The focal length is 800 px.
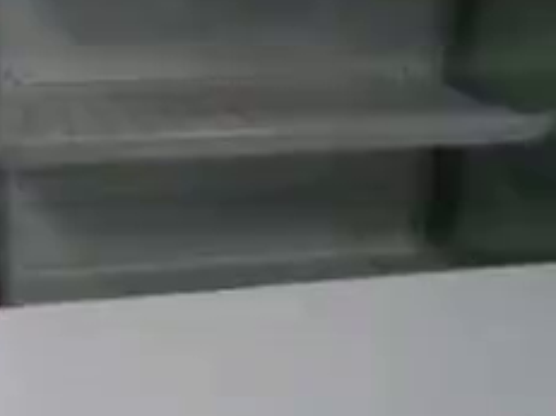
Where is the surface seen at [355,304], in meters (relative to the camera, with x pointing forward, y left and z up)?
(0.532, -0.048, -0.063)

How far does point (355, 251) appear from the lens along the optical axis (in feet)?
5.791

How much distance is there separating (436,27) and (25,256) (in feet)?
3.024

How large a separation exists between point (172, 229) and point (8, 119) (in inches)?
18.29

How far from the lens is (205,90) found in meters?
1.491

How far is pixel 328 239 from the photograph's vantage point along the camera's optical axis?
173.9 centimetres

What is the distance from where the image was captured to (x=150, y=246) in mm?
1605

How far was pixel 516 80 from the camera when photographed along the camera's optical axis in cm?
156.2

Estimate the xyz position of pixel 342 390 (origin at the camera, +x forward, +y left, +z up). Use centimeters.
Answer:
(42.5, -3.3, -9.6)

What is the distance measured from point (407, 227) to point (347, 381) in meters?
1.374

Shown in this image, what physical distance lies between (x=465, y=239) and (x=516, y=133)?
35.2cm

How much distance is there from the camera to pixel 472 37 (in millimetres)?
1670

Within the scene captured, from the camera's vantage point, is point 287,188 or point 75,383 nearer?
point 75,383

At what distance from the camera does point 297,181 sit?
5.493 ft

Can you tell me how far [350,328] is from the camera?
1.631 ft

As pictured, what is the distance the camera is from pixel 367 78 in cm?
167.6

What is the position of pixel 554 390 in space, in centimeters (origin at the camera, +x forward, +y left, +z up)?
(44.7, -14.2, -9.7)

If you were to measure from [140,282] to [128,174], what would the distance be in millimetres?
218

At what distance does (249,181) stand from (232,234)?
0.114 meters
